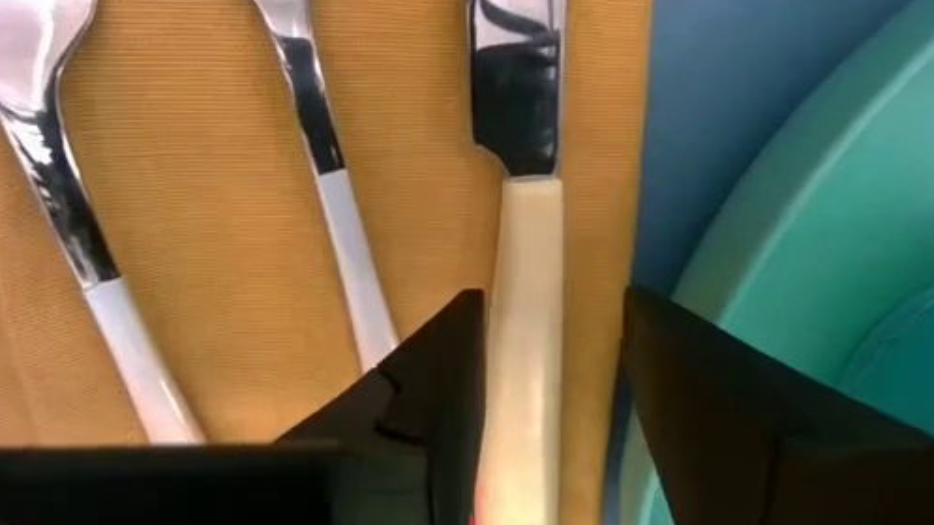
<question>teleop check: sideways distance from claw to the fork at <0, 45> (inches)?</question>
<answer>Something like 3.0 in to the left.</answer>
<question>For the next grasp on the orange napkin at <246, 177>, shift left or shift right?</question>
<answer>Easy: left.</answer>
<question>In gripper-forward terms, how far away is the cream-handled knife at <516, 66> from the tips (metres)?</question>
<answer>About 0.009 m, forward only.</answer>
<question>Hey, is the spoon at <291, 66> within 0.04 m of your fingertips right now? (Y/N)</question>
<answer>N</answer>
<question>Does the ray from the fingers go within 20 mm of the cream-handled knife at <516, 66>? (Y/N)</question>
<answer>N</answer>
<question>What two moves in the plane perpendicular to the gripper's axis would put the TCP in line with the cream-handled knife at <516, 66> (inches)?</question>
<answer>Move 0.2 in to the left and 1.6 in up.</answer>
